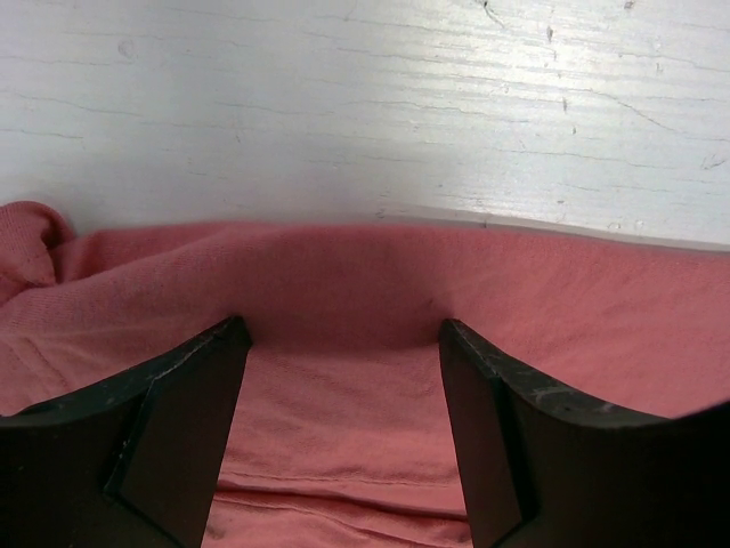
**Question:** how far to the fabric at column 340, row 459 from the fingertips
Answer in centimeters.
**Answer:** 5.9 cm

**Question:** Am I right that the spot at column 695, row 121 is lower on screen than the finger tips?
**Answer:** no

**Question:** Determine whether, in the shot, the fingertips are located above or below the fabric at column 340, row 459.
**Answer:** above

